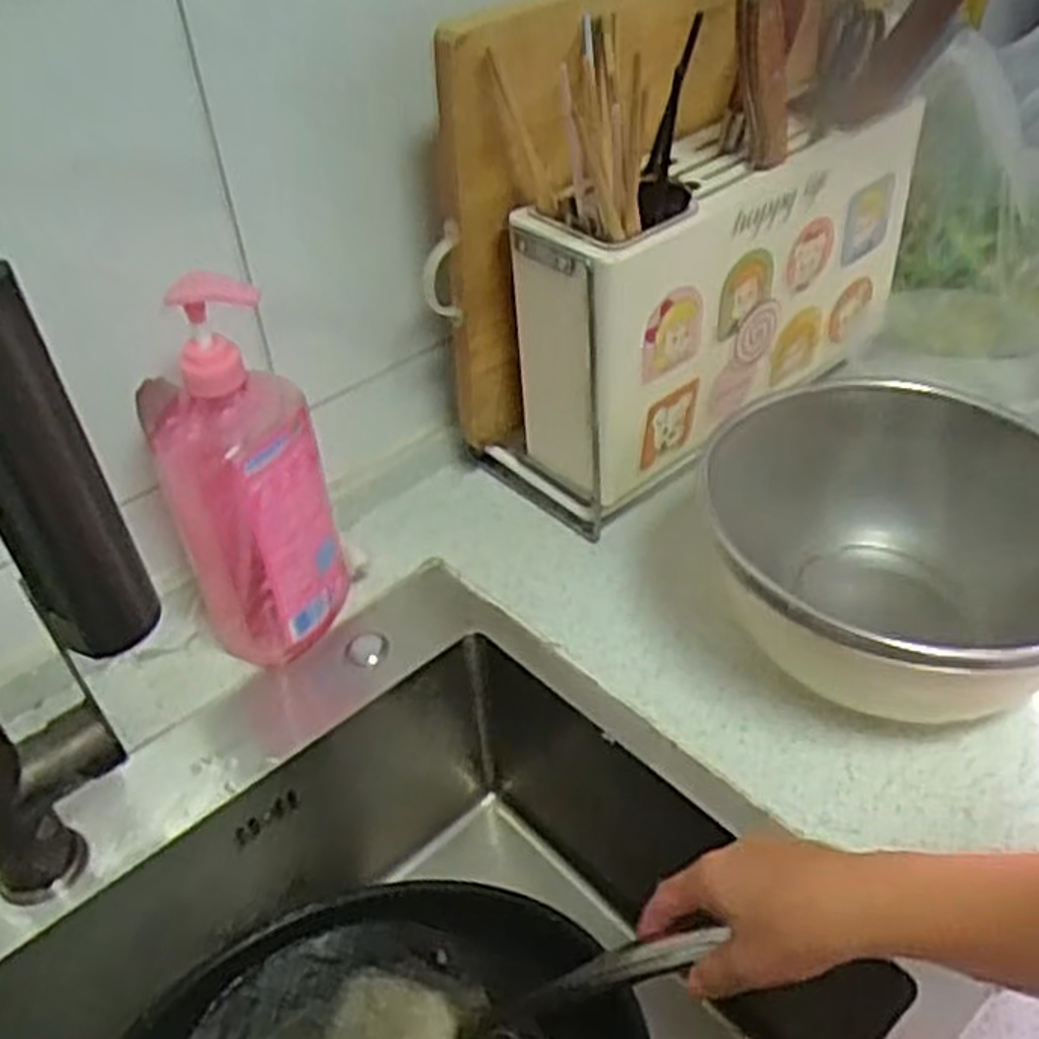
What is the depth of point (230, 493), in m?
0.605
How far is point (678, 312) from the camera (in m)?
0.743
